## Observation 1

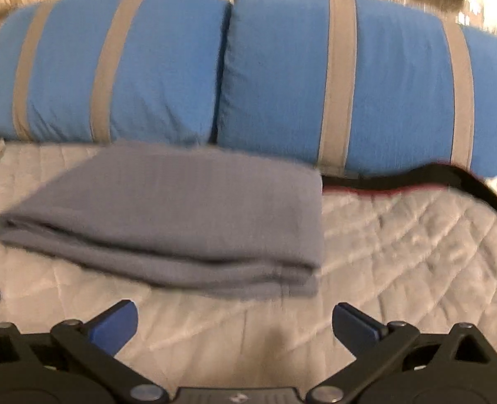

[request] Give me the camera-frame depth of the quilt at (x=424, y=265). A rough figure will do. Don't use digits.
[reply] twenty-six centimetres
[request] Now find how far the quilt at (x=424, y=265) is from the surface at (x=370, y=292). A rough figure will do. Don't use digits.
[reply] eight centimetres
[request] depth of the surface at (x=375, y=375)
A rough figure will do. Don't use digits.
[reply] six centimetres
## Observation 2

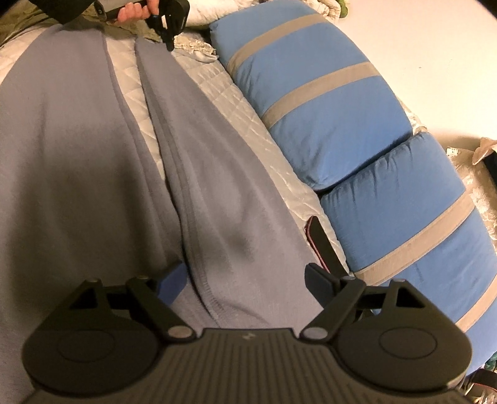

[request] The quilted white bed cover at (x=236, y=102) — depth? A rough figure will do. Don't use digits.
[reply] forty-eight centimetres
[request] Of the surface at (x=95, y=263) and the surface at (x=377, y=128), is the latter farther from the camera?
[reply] yes
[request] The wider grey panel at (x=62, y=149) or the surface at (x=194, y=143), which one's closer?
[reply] the wider grey panel at (x=62, y=149)
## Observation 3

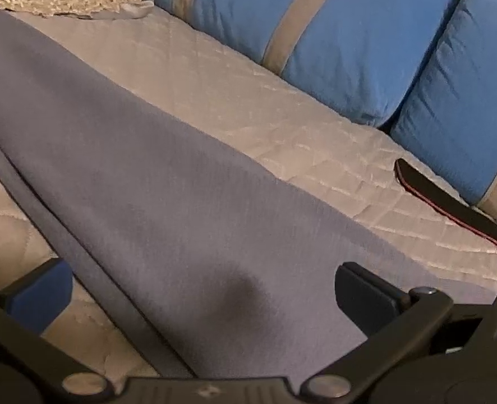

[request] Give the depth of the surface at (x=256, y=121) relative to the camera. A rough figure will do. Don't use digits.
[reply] forty-five centimetres
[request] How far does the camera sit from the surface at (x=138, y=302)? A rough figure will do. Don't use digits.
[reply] eighteen centimetres
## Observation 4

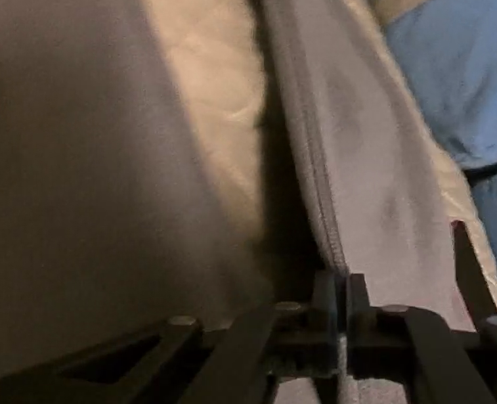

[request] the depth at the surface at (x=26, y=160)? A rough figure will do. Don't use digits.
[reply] thirteen centimetres
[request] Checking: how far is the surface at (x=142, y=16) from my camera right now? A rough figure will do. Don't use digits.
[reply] eighteen centimetres
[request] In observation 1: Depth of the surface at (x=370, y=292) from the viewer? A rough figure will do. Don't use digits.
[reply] twenty-two centimetres
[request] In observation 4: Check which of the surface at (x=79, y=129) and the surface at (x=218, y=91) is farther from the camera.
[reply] the surface at (x=218, y=91)
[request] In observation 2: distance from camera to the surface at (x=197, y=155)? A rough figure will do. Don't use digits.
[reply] twenty-three centimetres
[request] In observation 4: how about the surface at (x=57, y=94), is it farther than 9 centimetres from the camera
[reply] yes
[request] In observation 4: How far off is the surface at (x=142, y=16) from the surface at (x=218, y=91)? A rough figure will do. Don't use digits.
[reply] five centimetres
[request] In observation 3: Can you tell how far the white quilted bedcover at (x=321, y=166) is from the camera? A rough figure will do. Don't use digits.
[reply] forty-one centimetres
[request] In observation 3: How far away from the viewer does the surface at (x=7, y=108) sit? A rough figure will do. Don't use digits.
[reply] twenty-four centimetres
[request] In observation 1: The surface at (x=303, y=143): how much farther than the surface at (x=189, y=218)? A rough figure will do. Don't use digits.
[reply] twenty-three centimetres
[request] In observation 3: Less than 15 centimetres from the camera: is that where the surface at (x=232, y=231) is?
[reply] no
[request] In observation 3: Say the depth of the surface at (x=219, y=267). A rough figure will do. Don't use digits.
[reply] nineteen centimetres
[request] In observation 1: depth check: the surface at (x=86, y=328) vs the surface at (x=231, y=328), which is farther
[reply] the surface at (x=231, y=328)
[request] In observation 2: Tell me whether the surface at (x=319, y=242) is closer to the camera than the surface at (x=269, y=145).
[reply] yes
